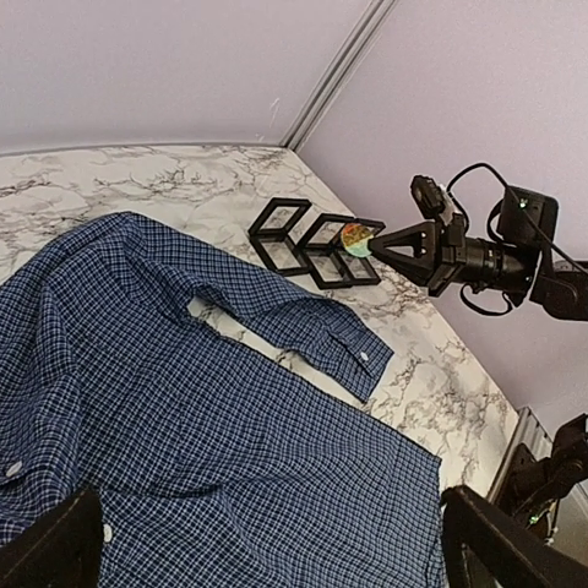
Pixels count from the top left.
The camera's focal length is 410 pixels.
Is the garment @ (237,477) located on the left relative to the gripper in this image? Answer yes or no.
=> Yes.
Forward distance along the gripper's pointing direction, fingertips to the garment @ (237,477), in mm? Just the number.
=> 166
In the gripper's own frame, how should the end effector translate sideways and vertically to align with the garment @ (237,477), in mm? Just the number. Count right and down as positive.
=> [-27, 175]
